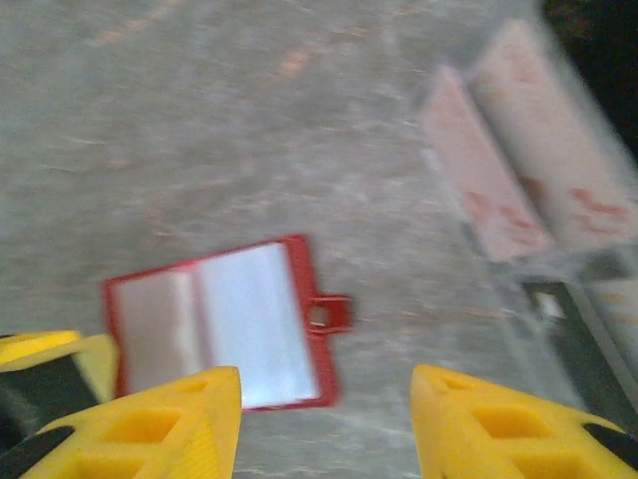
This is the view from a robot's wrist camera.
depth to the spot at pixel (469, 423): 0.06 metres
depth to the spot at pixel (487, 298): 0.20 metres
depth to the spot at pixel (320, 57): 0.24 metres
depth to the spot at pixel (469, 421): 0.06 metres
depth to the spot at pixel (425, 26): 0.22 metres
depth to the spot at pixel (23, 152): 0.34 metres
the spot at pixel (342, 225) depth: 0.23 metres
